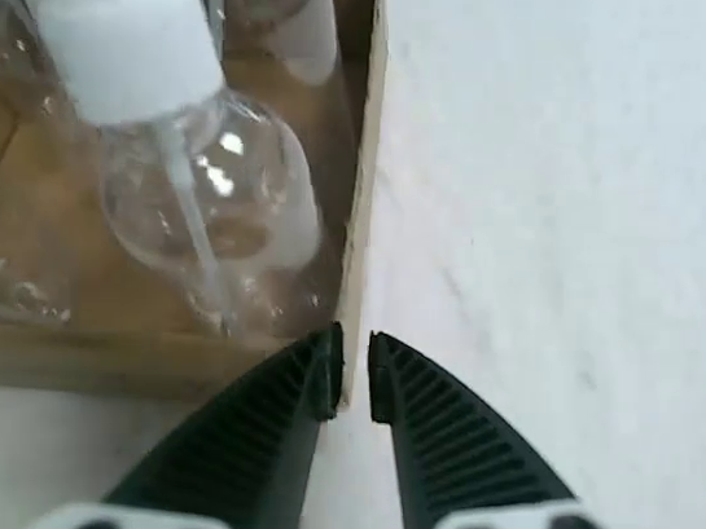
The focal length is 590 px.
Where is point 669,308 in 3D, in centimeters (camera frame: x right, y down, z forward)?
(10.0, 1.4, 18.6)

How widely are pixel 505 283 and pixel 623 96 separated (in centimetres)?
9.3

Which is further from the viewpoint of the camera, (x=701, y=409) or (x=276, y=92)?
(x=276, y=92)

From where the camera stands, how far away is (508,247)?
202 mm

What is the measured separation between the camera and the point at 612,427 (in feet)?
0.565

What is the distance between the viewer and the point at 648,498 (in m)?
0.163

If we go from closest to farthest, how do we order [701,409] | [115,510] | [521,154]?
[115,510] < [701,409] < [521,154]

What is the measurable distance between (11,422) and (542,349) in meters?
0.173

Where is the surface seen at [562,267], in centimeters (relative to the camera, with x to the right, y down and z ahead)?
(7.0, 0.1, 19.7)

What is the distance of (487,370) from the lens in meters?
0.184

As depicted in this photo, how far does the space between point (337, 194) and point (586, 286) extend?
0.093 metres

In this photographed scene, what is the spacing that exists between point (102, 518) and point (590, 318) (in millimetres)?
156

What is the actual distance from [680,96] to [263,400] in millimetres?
202

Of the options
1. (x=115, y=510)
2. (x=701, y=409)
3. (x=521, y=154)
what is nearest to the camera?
(x=115, y=510)

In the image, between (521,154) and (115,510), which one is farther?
(521,154)

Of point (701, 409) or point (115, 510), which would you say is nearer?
point (115, 510)

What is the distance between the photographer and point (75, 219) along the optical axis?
0.745ft

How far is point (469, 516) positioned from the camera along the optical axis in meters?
0.077

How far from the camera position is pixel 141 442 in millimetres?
188

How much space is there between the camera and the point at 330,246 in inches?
8.20

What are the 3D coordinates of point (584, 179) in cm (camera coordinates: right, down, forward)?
(8.3, -3.1, 21.0)

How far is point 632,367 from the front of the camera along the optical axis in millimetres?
179

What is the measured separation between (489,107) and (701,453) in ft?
0.456
